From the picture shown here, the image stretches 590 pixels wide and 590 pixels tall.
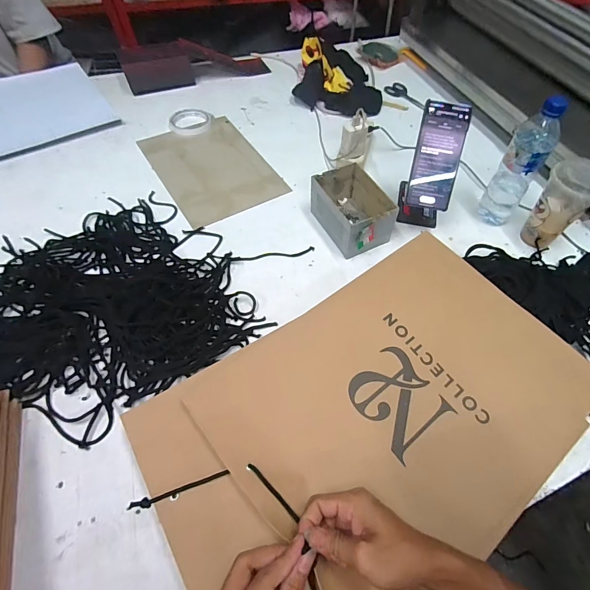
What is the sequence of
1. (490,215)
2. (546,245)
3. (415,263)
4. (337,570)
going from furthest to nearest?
1. (490,215)
2. (546,245)
3. (415,263)
4. (337,570)

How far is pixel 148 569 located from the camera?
0.387m

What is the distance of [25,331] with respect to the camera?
53.4 cm

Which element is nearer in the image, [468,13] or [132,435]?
[132,435]

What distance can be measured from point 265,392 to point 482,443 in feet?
0.891

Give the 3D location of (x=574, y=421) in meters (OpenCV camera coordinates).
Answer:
(0.351, 0.158, 0.390)

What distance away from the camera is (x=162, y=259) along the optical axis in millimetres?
612

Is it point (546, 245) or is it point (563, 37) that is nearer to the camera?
point (546, 245)

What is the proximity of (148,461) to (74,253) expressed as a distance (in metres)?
0.398

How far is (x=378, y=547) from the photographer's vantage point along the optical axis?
0.288m

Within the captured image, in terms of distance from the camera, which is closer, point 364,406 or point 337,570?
point 337,570

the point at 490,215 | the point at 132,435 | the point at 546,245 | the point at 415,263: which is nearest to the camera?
the point at 132,435

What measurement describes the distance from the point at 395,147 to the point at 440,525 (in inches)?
28.69

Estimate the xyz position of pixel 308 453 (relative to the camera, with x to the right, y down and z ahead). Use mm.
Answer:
(18, 184, 399)

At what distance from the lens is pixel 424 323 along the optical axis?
46.4 centimetres

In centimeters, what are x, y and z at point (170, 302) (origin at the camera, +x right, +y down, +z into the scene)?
(-17.5, 1.1, 53.1)

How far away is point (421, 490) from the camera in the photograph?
0.376 meters

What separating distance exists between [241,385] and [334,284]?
23.3 cm

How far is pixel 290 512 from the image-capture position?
0.359 meters

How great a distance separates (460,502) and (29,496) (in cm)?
49.5

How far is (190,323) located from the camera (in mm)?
527

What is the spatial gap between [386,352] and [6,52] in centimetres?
123.8

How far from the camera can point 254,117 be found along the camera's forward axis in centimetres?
86.6
